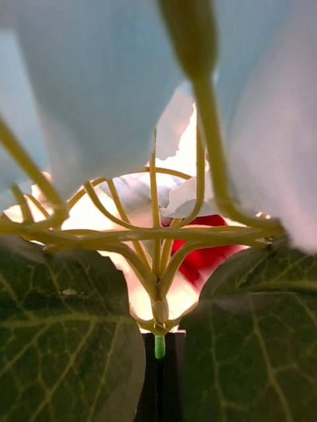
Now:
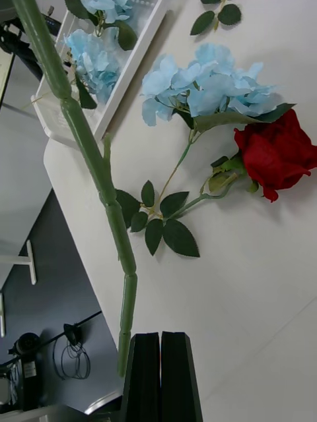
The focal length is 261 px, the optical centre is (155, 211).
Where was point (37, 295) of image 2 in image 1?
out of view
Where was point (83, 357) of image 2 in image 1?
out of view
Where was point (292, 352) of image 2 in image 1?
out of view
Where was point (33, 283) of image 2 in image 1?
out of view
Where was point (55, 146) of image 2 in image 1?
out of view
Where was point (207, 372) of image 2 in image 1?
out of view
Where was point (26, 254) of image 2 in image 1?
out of view
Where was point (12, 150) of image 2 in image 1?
out of view
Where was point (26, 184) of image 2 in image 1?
out of view
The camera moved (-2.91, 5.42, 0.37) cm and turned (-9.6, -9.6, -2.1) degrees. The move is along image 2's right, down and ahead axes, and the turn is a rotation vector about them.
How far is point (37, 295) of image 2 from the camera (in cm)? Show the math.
In image 1: out of view, so can't triangulate
Depth by eye ≈ 259.8 cm
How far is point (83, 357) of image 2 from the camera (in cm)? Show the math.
In image 1: out of view, so can't triangulate
Depth by eye ≈ 185.5 cm
